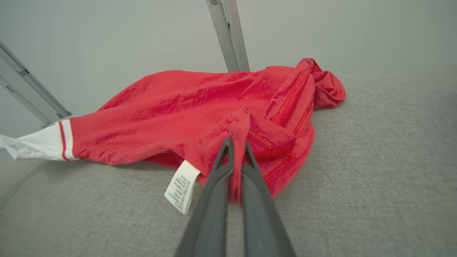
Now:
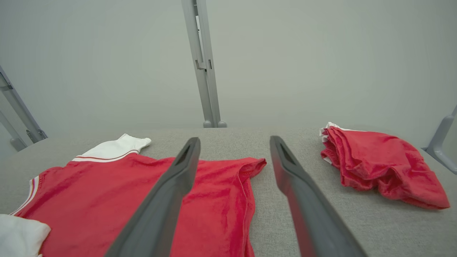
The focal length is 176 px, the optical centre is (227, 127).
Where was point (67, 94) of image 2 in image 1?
[77, 70]
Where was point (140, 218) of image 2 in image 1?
on the gripper
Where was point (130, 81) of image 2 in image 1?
[133, 42]
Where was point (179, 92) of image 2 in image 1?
[193, 46]
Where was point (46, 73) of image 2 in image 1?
[51, 49]
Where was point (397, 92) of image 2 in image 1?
out of view
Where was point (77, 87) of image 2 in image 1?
[83, 60]
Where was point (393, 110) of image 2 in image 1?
out of view
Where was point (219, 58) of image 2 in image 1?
out of view
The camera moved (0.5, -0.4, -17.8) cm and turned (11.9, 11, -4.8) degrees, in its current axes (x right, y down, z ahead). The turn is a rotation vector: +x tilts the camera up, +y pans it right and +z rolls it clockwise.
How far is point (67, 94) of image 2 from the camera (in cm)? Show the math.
In image 1: (77, 70)
Lens distortion: too large to triangulate
Depth by eye ≈ 83.8 cm
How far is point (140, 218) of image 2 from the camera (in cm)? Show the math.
In image 1: it moves with the camera, so can't triangulate
Depth by eye ≈ 6.1 cm
